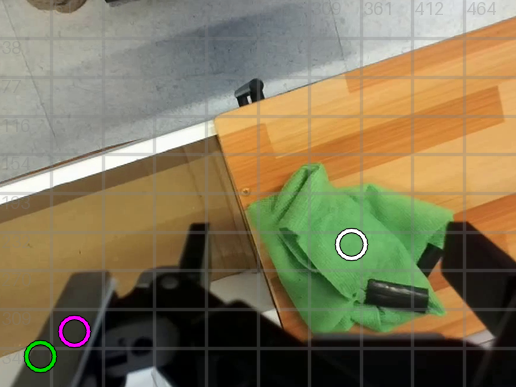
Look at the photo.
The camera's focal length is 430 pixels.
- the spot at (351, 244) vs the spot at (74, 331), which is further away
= spot at (351, 244)
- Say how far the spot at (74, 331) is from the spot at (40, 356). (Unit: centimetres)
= 0.8
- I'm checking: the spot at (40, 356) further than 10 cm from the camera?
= No.
